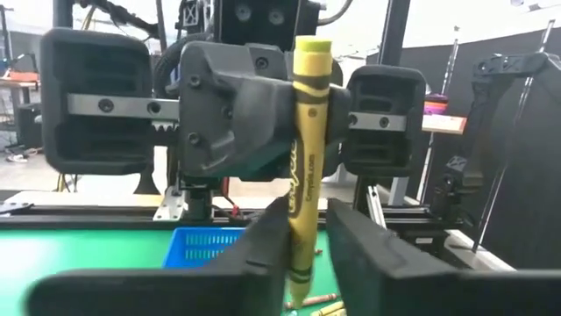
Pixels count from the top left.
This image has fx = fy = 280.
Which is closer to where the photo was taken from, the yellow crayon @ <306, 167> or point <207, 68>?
the yellow crayon @ <306, 167>
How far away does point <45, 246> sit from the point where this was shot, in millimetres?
461 mm
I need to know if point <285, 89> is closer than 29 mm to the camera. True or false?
false
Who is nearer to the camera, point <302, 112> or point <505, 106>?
point <302, 112>
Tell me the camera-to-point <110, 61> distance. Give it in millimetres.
125 mm
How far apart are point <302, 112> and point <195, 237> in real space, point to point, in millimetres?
442 mm
